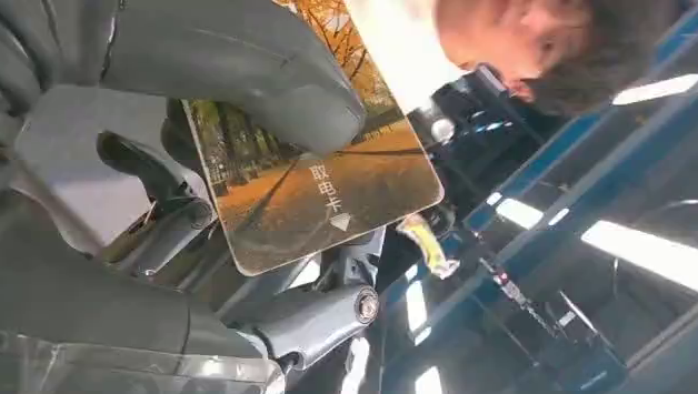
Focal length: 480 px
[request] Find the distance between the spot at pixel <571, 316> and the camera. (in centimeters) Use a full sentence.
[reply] Relative to the camera, the spot at pixel <571, 316> sits at a depth of 196.4 cm.
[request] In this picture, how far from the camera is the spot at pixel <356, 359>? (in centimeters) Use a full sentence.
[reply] The camera sees the spot at pixel <356, 359> at a depth of 495.4 cm.
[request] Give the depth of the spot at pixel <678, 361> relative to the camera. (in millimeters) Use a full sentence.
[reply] The range from the camera to the spot at pixel <678, 361> is 1927 mm.
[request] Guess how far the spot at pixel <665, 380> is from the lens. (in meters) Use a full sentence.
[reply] Along the camera's viewing axis, the spot at pixel <665, 380> is 1.943 m out.
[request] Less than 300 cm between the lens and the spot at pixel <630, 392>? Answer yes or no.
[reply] Yes
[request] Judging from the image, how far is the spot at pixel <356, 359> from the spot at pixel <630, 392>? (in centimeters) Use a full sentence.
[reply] From the spot at pixel <356, 359> to the spot at pixel <630, 392> it is 330.0 cm.
